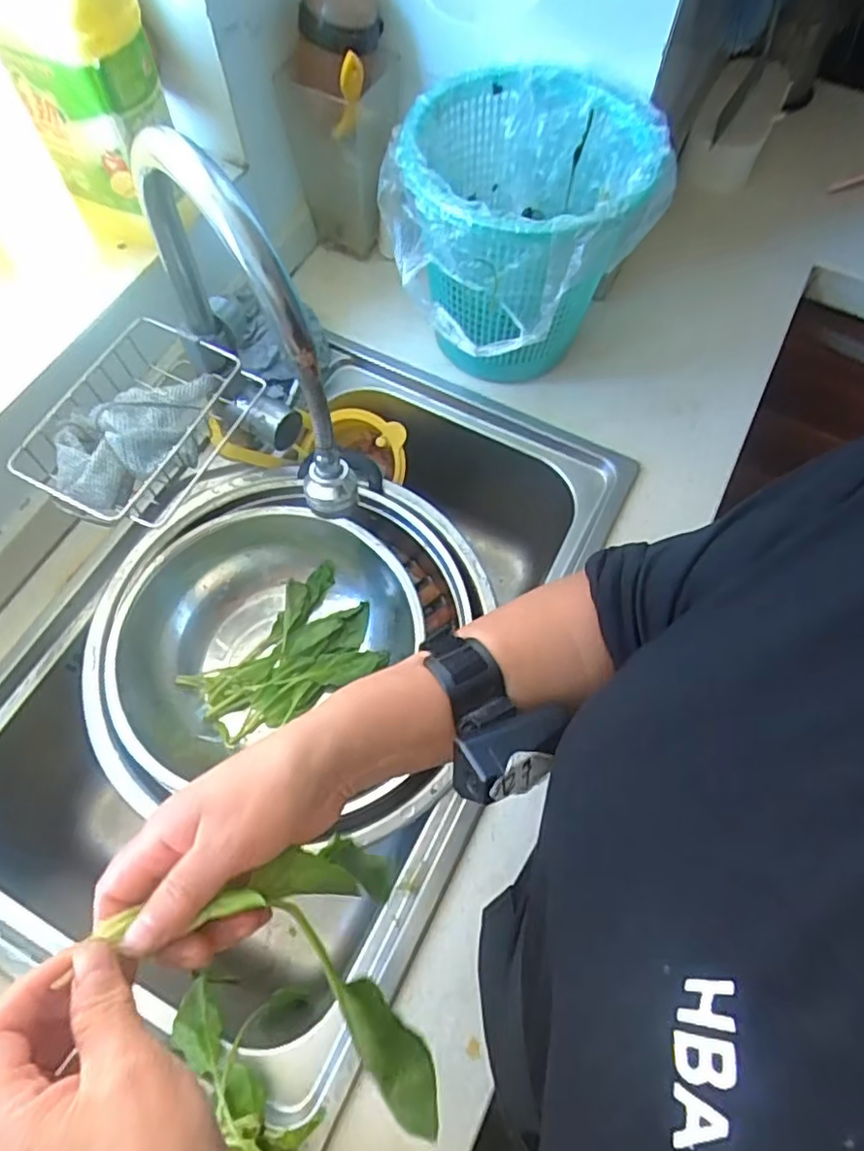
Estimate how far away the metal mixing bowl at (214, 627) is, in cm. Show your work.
Opposite edges: (110, 720), (395, 557)
Actual size ≈ 32.6 cm
Size in pixels = √((395 − 110)² + (720 − 557)²) = 328 px
Focal length ≈ 630 px
Depth = focal length × actual size / size in pixels = 630 × 32.6 / 328 = 62.6 cm
